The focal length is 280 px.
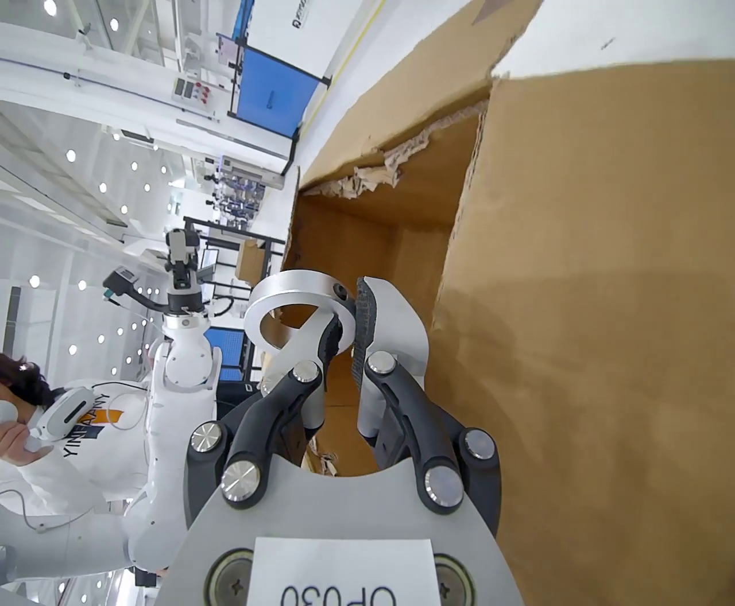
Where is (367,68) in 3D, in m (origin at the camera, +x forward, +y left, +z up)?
(2.319, -0.130, 1.961)

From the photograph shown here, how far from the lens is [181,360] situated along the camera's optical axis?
48.0cm

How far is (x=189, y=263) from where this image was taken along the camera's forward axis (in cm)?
45.0

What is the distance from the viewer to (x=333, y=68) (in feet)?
10.60

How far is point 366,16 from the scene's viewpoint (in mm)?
2466

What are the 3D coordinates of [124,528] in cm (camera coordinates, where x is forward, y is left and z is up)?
(40.8, 36.6, -38.1)

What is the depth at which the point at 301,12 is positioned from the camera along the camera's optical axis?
2.56 m

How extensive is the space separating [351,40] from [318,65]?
1.790ft

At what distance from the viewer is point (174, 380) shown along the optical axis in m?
0.48

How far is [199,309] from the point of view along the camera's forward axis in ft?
1.59

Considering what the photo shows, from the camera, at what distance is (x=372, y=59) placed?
225.4 centimetres

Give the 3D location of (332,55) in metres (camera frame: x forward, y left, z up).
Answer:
(3.000, 0.226, 2.689)

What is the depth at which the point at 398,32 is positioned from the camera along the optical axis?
1.89 meters
